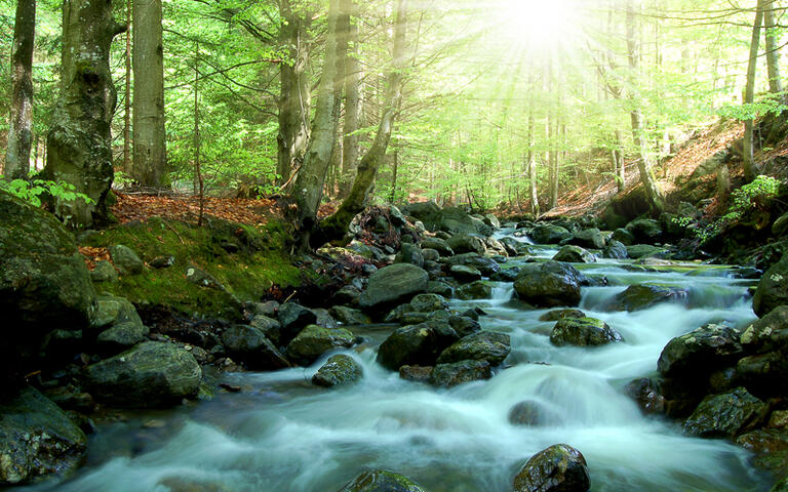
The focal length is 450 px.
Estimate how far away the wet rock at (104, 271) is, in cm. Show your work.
Endpoints: (90, 273), (117, 273)
Real size: about 31.6 cm
Size in pixels = 117 - 90 = 27 px
Depth = focal length * real size / size in pixels = 450 * 31.6 / 27 = 526.7 cm
